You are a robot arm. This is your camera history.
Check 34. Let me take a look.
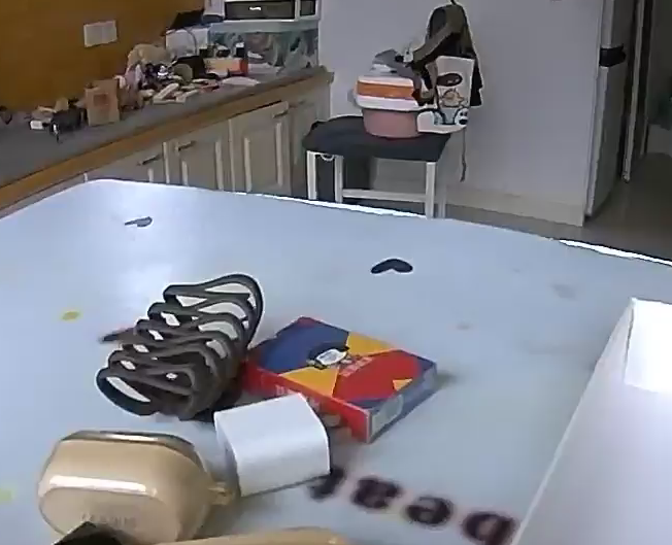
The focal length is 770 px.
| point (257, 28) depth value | 2.81 m. |
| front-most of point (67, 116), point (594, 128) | Point (67, 116). |
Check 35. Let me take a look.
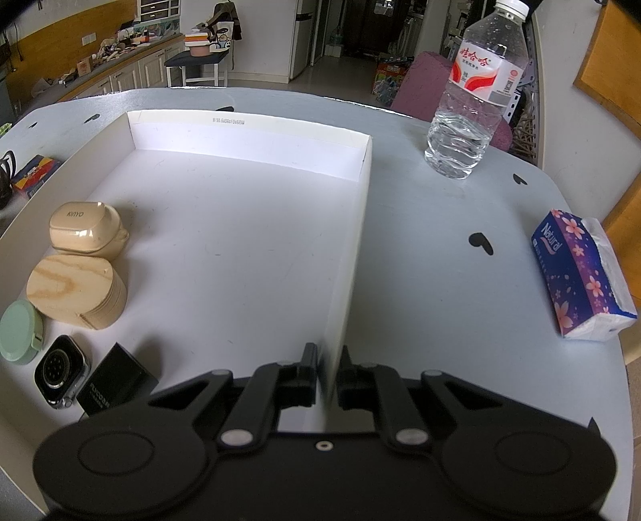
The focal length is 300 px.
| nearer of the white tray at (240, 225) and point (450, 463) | Point (450, 463). |
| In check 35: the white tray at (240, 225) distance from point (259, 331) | 0.09 m. |
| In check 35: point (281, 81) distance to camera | 2.18 m. |
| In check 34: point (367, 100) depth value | 2.18 m. |
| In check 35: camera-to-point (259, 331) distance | 0.17 m. |
